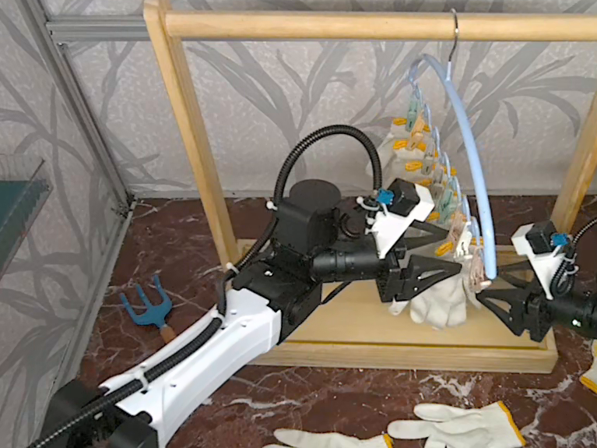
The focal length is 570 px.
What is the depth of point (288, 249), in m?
0.631
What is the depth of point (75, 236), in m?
1.103
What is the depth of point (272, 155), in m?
1.201
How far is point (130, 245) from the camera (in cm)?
115.5
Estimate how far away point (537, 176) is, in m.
1.253
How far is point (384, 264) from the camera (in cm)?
66.7
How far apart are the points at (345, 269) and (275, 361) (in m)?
0.364
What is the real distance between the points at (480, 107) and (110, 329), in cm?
80.5
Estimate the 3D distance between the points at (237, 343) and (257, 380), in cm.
44.0
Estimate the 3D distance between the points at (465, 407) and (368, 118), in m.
0.575
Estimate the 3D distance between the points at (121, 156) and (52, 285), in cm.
30.8
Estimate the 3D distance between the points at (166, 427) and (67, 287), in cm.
71.2
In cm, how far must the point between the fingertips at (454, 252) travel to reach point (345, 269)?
14.5
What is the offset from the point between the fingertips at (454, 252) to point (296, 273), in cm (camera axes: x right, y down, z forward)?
-18.8, 2.2, -7.9
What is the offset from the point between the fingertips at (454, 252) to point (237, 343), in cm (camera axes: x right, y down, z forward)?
-23.2, 8.3, -17.8
